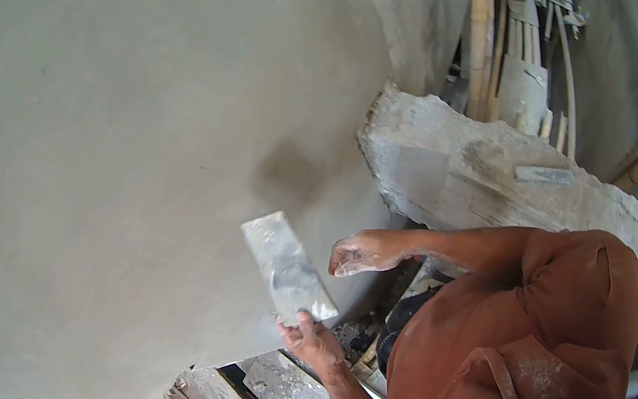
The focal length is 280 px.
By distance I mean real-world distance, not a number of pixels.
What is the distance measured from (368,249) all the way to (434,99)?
474 mm

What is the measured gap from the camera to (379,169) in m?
0.843

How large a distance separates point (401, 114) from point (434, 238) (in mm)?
390

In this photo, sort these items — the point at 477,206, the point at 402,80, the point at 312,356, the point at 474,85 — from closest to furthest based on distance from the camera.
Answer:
the point at 312,356
the point at 477,206
the point at 402,80
the point at 474,85

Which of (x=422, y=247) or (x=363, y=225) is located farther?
(x=363, y=225)

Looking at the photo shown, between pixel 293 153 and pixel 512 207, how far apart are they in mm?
554

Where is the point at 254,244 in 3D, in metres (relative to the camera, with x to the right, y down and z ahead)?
(-0.090, 0.065, 0.380)

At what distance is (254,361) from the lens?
1.515 meters

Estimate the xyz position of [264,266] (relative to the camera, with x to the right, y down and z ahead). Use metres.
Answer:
(-0.077, 0.099, 0.391)

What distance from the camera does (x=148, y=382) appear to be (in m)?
0.414

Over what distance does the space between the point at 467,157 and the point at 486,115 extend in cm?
89.5

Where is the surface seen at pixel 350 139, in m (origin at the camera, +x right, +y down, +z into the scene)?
(0.078, -0.143, 0.649)

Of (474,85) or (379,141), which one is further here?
(474,85)

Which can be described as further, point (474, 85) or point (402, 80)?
point (474, 85)

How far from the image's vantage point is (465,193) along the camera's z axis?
649 millimetres

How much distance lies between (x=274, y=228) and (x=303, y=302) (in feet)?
0.444

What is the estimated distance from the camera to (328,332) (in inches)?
18.00

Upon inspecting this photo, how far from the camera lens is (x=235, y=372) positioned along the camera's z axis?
4.966 ft

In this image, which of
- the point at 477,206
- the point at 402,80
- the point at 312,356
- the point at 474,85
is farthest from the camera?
the point at 474,85

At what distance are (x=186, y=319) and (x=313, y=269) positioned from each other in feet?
0.892

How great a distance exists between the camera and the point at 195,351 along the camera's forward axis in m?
0.513

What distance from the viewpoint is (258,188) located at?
17.91 inches

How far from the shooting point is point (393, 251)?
0.408 m
